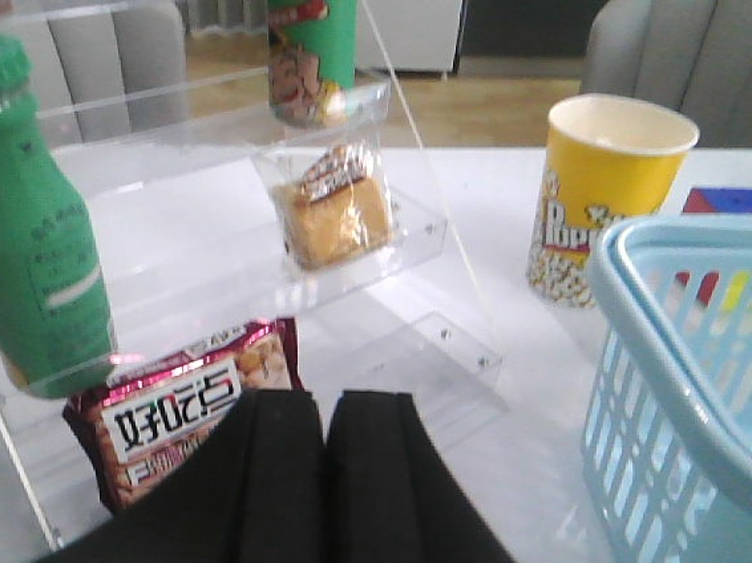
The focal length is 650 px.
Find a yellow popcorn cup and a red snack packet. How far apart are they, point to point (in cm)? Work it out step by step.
Yellow popcorn cup: pixel (617, 149), depth ≈ 50.5 cm
Red snack packet: pixel (142, 424), depth ≈ 36.3 cm
Offset across the image ≈ 37.1 cm
Depth offset = 50.5 − 36.3 = 14.2 cm
Distance = √(offset across the image² + depth offset²) = √(37.1² + 14.2²) = 39.7 cm
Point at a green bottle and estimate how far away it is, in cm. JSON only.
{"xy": [24, 233], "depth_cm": 32.1}
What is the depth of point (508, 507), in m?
0.450
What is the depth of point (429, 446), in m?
0.098
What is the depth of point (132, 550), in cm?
7.1
